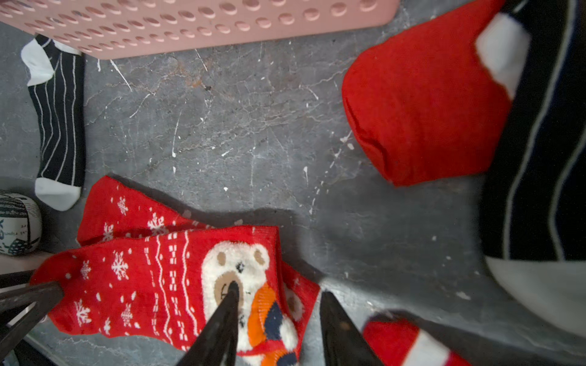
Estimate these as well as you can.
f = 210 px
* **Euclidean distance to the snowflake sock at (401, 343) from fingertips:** 8 cm
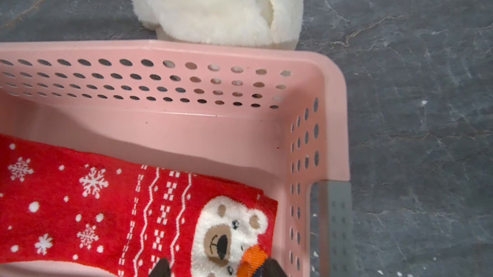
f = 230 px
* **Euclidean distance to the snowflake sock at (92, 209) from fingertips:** 13 cm
